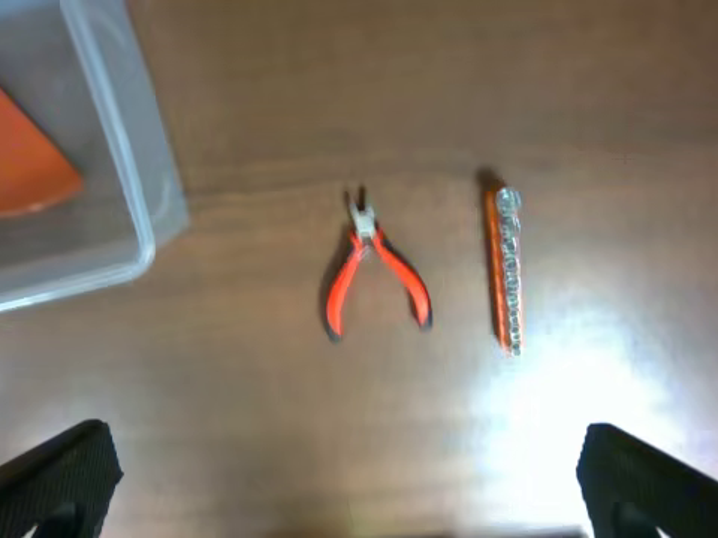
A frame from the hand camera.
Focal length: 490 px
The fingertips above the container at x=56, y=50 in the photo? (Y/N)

N

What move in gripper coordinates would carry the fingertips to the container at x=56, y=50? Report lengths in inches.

left: 7.6, then up: 2.8, then forward: 11.0

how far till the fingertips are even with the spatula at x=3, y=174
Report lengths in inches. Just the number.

10.1

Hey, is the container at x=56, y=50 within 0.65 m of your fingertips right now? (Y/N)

Y

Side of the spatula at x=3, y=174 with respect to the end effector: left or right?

left

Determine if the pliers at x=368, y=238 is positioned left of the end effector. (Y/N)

N

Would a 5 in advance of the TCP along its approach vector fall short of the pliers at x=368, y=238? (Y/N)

Y

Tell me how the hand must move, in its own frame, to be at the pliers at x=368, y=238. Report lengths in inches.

right: 0.7, then down: 2.1, then forward: 9.8

